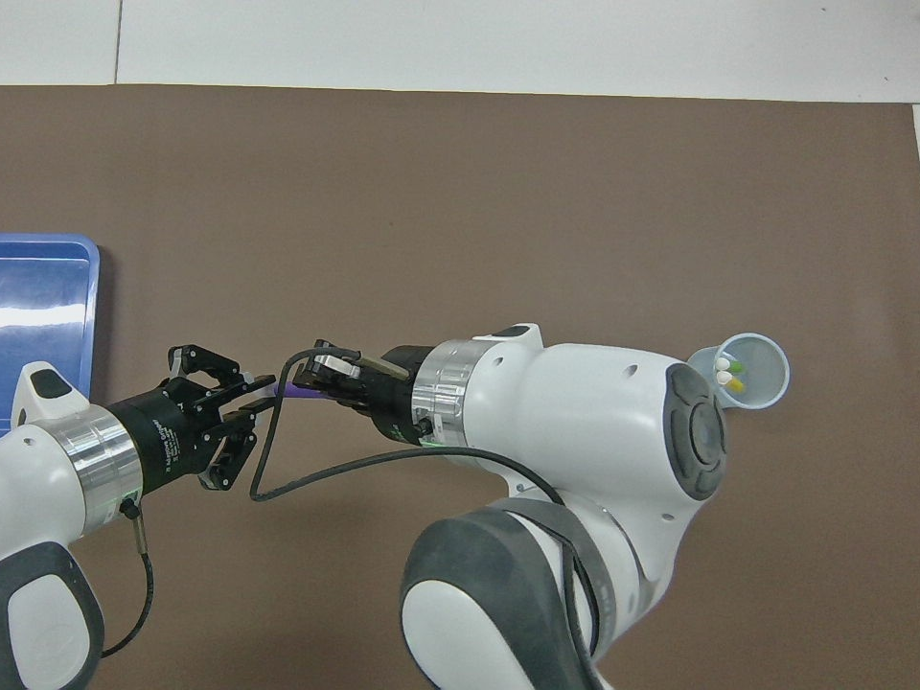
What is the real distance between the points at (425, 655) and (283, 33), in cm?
87.5
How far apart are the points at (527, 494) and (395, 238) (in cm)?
57.6
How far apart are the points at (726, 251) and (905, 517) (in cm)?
41.3
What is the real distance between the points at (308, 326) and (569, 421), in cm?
57.5
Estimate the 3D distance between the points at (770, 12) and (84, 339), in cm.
107.7
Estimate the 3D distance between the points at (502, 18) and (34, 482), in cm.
87.4
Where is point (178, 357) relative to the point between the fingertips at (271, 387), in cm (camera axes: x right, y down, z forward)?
-6.4, -3.1, -8.5
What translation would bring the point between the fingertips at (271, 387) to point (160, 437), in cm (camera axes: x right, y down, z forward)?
-5.8, 2.8, -14.8
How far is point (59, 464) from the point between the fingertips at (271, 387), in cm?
24.0
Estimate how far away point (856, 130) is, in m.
0.930
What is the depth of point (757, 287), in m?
0.896
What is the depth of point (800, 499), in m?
0.857
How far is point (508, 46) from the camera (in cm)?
94.4
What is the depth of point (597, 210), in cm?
91.7
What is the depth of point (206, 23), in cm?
94.3
